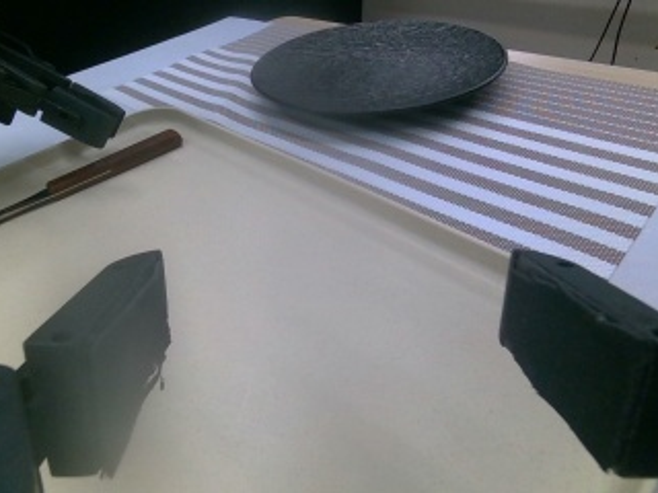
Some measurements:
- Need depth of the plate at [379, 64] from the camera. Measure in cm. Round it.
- The depth is 40 centimetres.
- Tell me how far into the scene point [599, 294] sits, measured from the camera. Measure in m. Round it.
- The depth is 0.08 metres.
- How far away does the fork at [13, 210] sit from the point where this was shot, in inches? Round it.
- About 11 inches.
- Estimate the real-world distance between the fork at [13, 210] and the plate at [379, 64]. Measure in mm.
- Straight line: 313 millimetres.
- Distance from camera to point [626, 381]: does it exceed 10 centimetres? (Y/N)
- N.
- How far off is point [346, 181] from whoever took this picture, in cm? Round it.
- Around 26 centimetres.
